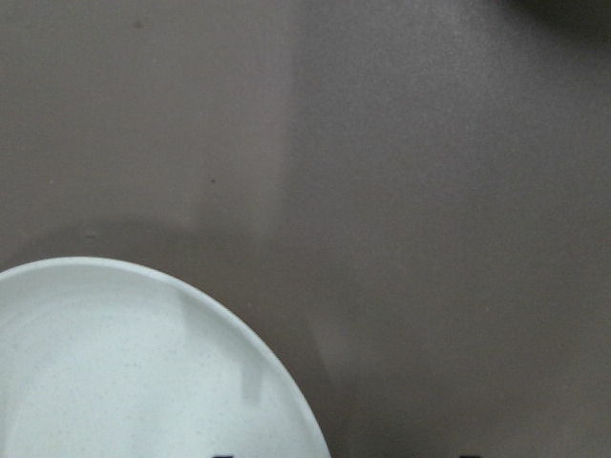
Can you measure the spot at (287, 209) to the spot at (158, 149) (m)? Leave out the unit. 0.062
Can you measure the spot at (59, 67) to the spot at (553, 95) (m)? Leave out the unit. 0.205
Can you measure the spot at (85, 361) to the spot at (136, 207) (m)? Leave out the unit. 0.070
